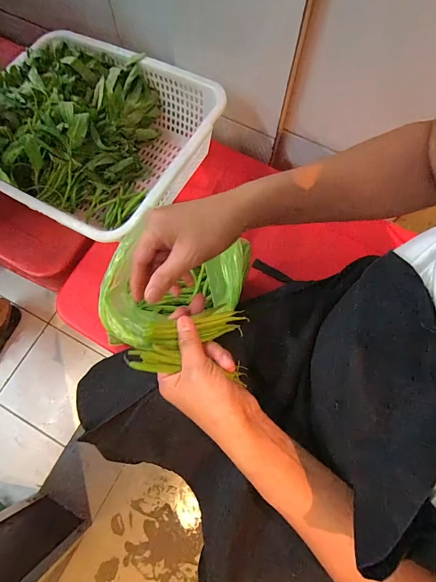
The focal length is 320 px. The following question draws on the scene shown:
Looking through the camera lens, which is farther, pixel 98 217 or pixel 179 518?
pixel 179 518

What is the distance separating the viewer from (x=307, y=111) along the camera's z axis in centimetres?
60.1

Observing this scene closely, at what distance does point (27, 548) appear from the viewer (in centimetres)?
75.0

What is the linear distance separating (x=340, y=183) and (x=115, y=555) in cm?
116.4

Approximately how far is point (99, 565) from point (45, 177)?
1.075m

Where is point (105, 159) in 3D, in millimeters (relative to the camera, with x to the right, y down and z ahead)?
(-212, -249, 600)

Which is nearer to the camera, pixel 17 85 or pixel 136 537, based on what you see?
pixel 17 85

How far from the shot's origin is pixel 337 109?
588 mm

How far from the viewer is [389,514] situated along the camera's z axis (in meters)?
0.214

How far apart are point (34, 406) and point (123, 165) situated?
911 mm

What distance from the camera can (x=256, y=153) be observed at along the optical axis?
0.695 m

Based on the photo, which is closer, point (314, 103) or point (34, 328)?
point (314, 103)

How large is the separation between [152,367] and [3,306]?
3.137 feet

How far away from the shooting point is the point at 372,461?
0.238 m

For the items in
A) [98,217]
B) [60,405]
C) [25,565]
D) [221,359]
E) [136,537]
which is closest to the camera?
[221,359]

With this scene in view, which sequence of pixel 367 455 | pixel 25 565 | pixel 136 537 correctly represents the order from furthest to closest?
pixel 136 537 > pixel 25 565 > pixel 367 455

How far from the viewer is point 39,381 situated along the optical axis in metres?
1.114

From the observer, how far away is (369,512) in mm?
228

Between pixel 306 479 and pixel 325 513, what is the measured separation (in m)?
0.028

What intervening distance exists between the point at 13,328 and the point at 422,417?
4.223 feet

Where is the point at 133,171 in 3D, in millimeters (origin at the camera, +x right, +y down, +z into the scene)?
(-169, -239, 636)

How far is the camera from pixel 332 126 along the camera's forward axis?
24.29 inches

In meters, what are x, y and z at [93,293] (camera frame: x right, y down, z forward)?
(-0.231, 0.004, 0.583)
